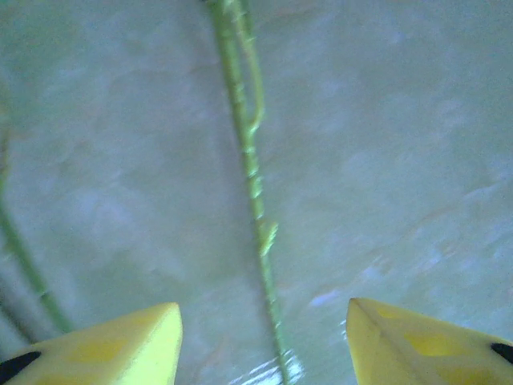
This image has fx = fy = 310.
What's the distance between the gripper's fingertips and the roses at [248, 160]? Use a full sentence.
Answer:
The gap between the jaw tips and the roses at [248, 160] is about 6.8 cm.
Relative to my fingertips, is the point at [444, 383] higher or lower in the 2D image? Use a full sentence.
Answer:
The point at [444, 383] is lower in the 2D image.
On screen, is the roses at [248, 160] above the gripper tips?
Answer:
Yes.
